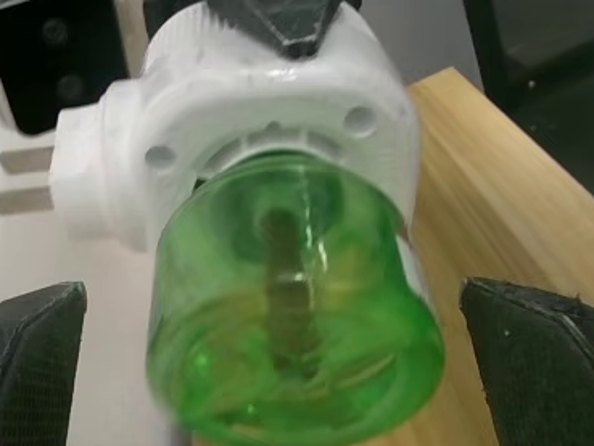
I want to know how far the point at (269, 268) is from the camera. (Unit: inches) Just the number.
3.5
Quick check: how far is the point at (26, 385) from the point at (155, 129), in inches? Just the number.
1.9
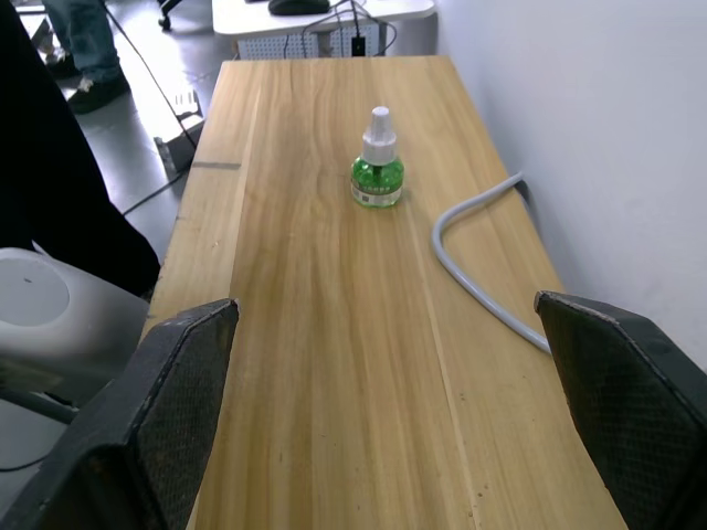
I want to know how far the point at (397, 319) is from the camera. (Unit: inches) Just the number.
11.7
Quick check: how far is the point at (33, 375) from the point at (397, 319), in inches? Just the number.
11.3
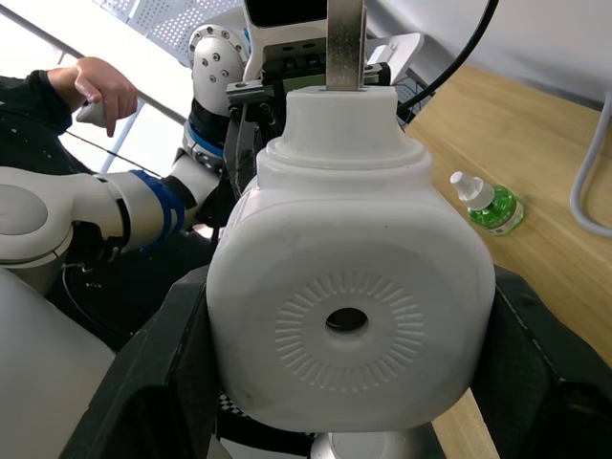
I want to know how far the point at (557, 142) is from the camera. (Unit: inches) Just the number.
14.8
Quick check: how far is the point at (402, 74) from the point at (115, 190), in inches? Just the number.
28.2
